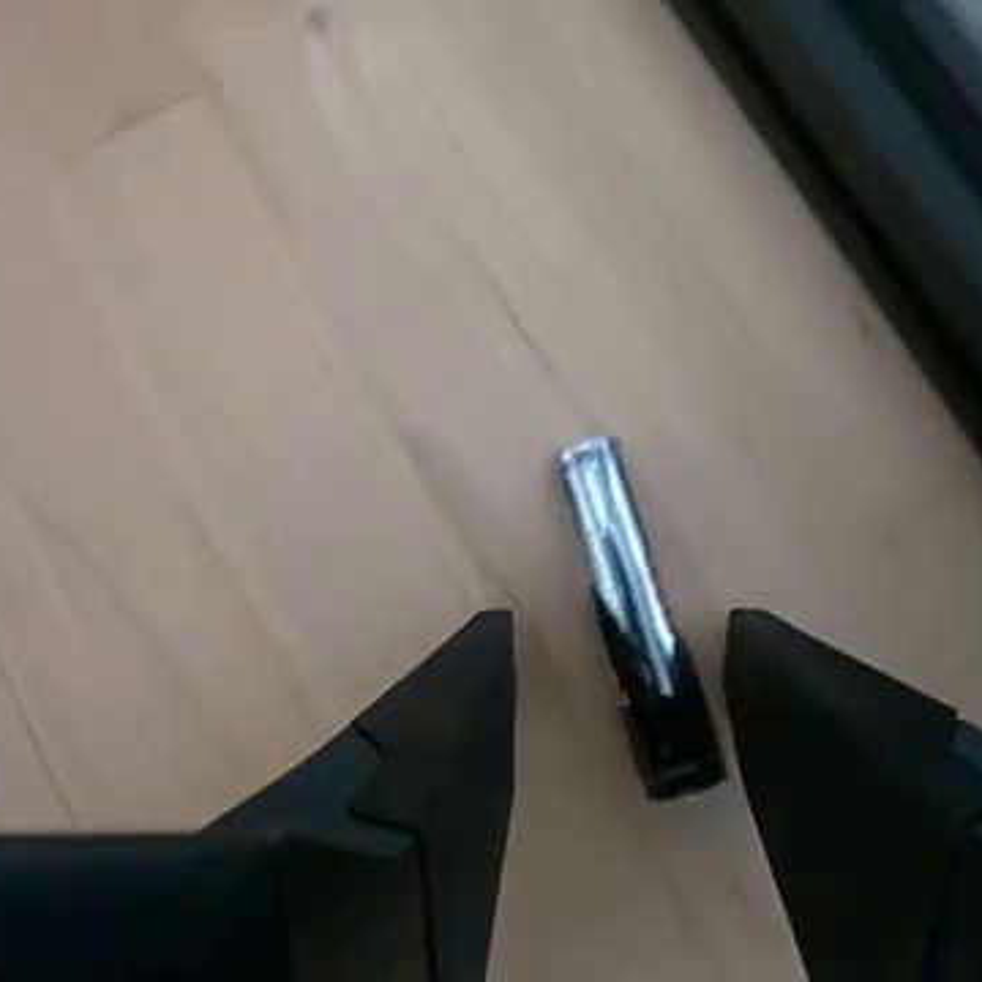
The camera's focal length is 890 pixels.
Before I go further, how long is the lone battery at (x=631, y=615)? Spell it out.
forty-five millimetres
Guess how far the lone battery at (x=631, y=615) is from the lens. Spell it out.
one hundred six millimetres
